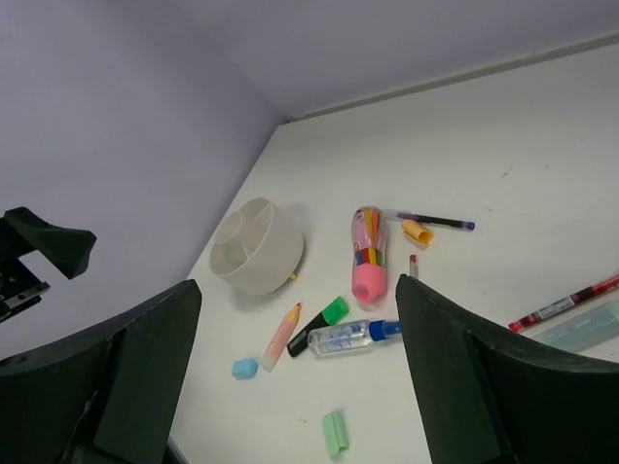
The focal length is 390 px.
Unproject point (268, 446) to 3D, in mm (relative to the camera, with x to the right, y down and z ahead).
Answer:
(-51, 264, 469)

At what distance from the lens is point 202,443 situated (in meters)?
0.55

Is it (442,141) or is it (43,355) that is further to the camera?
(442,141)

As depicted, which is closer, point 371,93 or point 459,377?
point 459,377

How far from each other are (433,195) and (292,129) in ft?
1.69

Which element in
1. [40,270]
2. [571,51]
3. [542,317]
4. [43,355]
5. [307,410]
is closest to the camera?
[43,355]

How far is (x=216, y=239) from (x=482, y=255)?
38.7 centimetres

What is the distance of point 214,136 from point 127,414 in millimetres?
889

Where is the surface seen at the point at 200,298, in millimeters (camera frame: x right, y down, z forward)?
(-42, 26, 149)

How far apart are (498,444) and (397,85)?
0.78 m

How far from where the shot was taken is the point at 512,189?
443 mm

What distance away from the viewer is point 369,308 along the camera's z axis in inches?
19.07

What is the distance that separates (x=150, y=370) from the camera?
0.10 m

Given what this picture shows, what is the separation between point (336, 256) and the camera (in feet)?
1.91

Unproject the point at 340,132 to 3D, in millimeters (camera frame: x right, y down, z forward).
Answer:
(62, -201, 780)

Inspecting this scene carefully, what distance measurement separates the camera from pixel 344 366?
462 millimetres

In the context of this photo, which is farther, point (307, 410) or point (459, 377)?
point (307, 410)

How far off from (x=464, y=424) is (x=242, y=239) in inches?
20.28

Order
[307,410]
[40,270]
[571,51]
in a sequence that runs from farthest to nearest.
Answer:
[40,270] > [571,51] > [307,410]

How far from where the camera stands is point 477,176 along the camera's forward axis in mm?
487

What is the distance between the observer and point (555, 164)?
0.42 metres

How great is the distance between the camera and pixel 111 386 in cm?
8.2

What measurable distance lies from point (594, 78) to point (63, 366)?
582 millimetres
